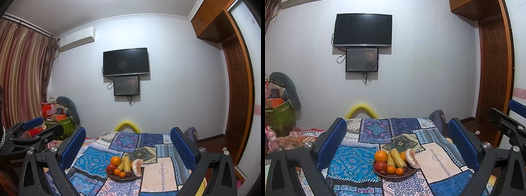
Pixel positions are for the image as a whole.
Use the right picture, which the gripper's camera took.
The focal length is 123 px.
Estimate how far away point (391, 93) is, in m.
1.614
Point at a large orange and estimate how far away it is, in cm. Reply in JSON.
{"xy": [381, 156], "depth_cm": 45.6}
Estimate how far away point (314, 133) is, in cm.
78.3
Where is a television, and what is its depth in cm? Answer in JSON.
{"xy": [362, 29], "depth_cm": 135.0}
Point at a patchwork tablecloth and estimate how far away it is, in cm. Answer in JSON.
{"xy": [355, 162], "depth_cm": 44.4}
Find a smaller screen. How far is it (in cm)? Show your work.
Position in the image: (362, 60)
Edges: (362, 47), (362, 72)
Size in pixels = 72 - 47 = 25 px
Actual size ≈ 29.7 cm
Depth = focal length * actual size / size in pixels = 123 * 29.7 / 25 = 146.1 cm
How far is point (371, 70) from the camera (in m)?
1.433
